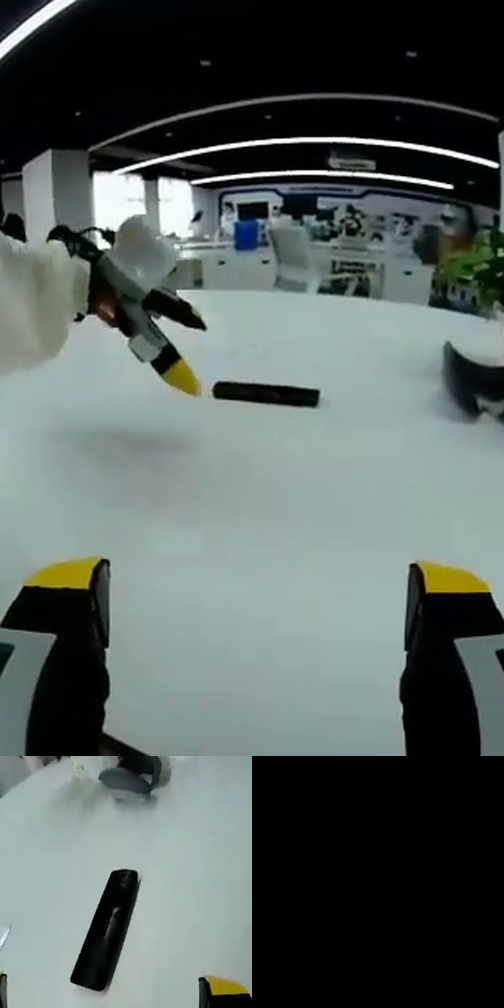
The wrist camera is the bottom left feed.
Prompt: What's the grasp width for the black remote control at pixel 106,928? Report lengths in meters. Roughly is fine. Just the number.
Response: 0.04

Prompt: Roughly how far is the white table at pixel 242,874 from the black remote control at pixel 106,928 in the actual scene? Report lengths in meters. Roughly is fine. Just the number.
Response: 0.19

Prompt: The black remote control at pixel 106,928 is how far from the camera? Report lengths in meters. Roughly is fine. Just the number.
Response: 0.21

